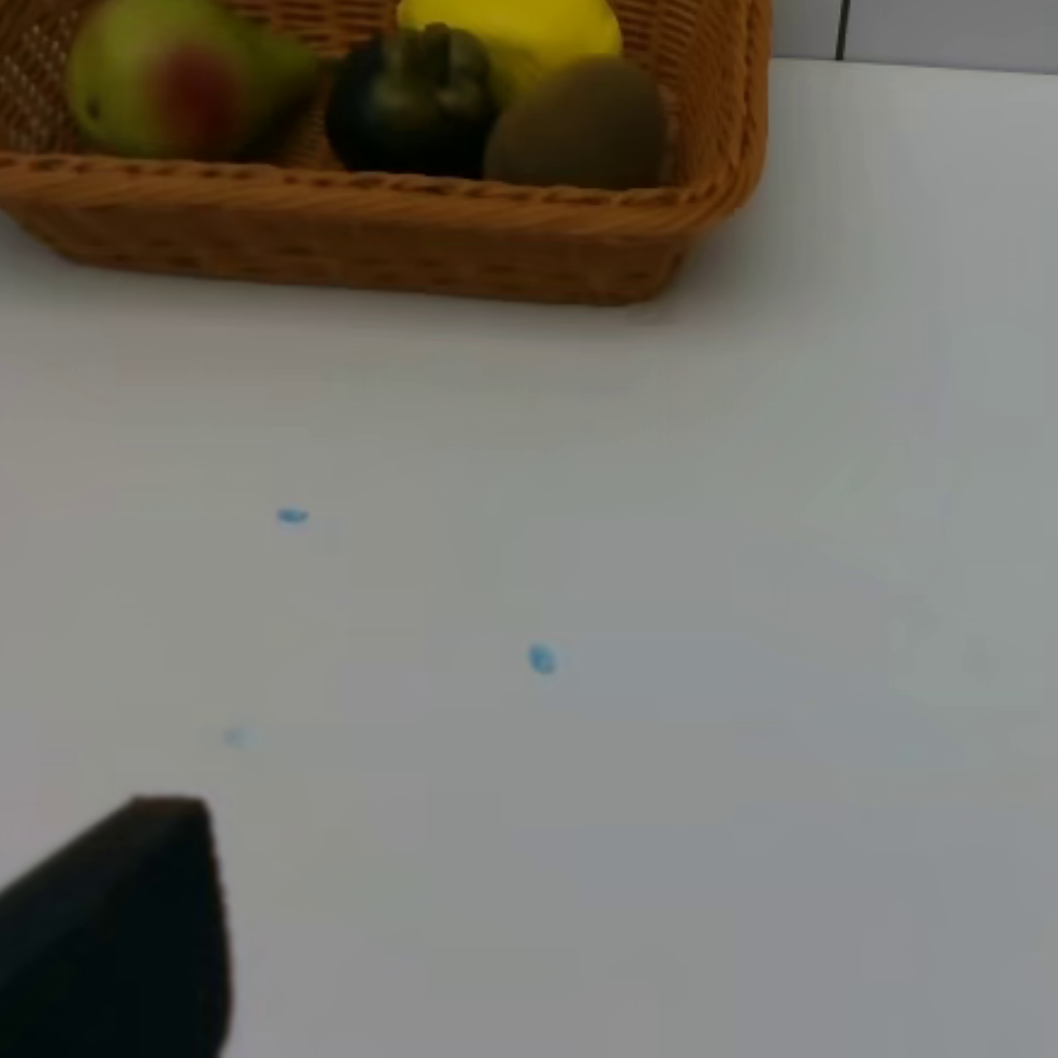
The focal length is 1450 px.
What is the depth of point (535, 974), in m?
0.40
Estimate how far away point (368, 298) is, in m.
0.59
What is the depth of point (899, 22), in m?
0.70
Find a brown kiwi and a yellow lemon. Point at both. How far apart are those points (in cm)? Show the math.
Brown kiwi: at (585, 129), depth ≈ 55.6 cm
Yellow lemon: at (537, 18), depth ≈ 59.6 cm
Offset across the image ≈ 6.0 cm
Depth offset = 59.6 - 55.6 = 4.0 cm
Distance = √(offset across the image² + depth offset²) = √(6.0² + 4.0²) = 7.2 cm
